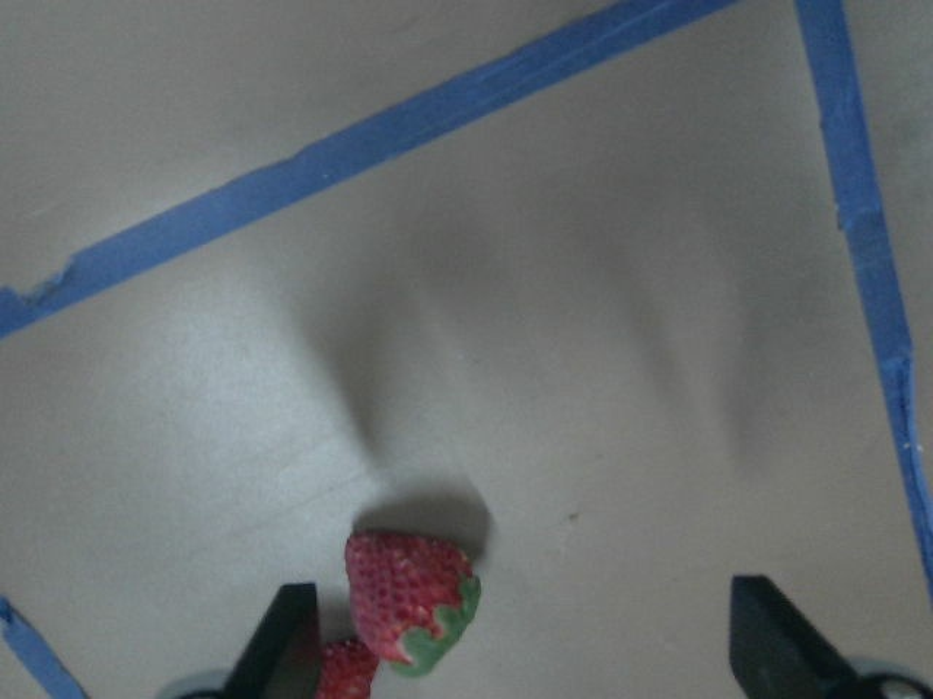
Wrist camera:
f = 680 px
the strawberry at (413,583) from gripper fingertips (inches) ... 1.0
